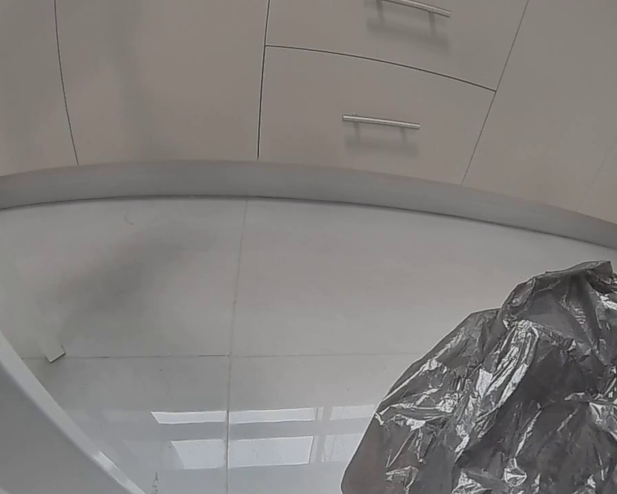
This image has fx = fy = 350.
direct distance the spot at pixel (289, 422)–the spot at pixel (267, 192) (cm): 57.9
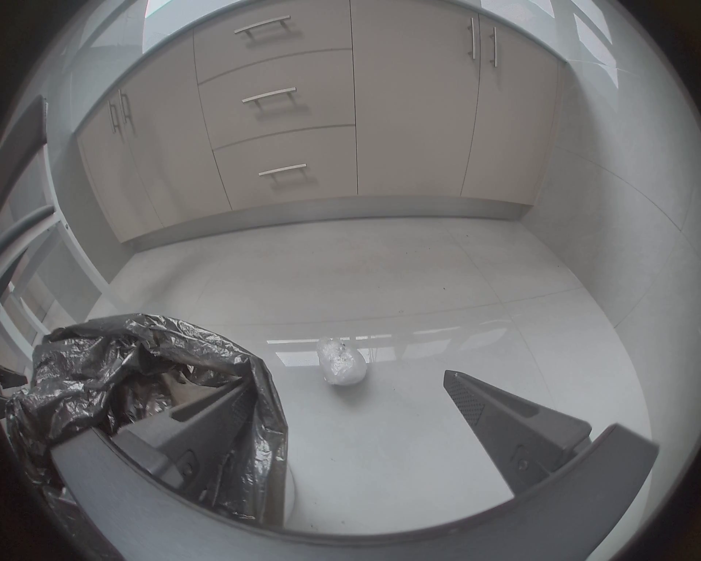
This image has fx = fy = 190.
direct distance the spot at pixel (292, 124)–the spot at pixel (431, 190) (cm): 49.3
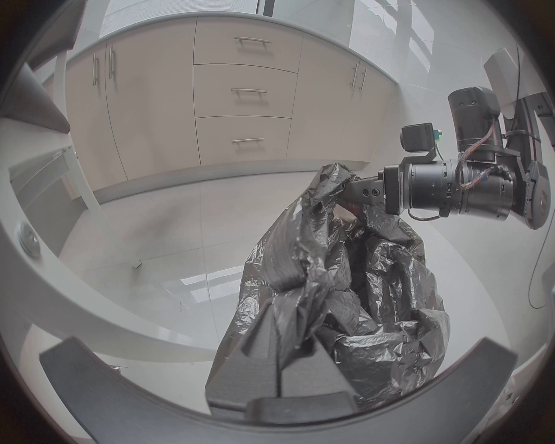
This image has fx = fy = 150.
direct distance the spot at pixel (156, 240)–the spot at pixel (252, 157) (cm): 57.9
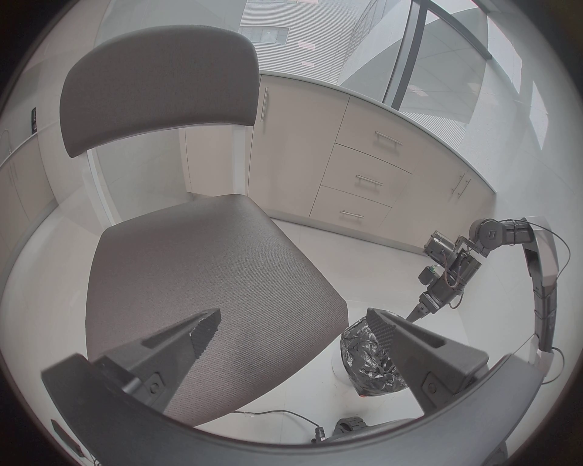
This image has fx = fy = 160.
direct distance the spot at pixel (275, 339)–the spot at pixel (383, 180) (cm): 85.6
